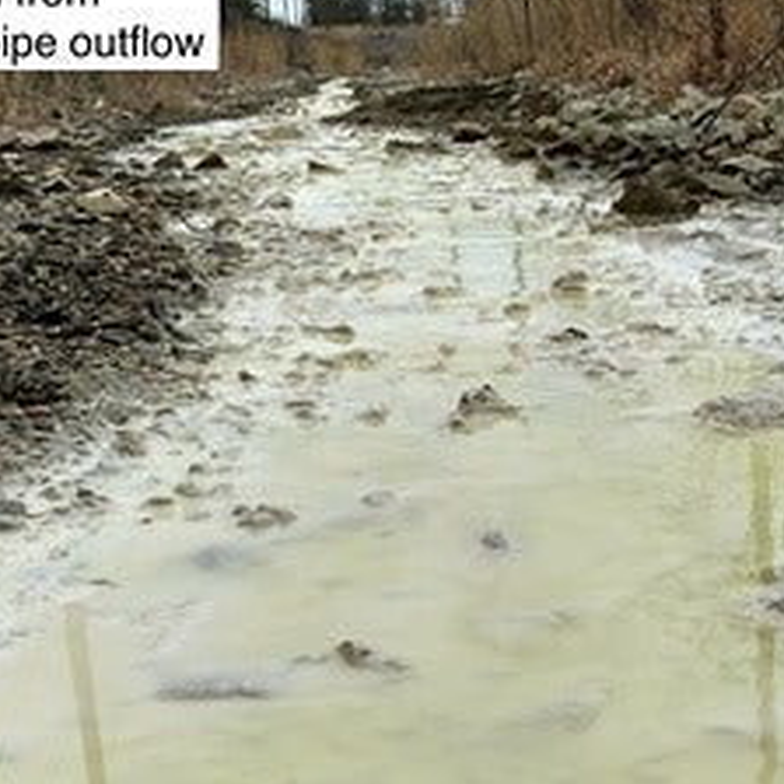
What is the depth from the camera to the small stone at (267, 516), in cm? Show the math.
Opposite edges: (233, 520), (295, 513)
Real size across the line of sight ≈ 9.5 cm
Apparent size = √((295 - 233)² + (520 - 513)²) = 62 px
Focal length ≈ 1490 px
Distance from the camera = focal length × real size / apparent size = 1490 × 9.5 / 62 = 228.3 cm
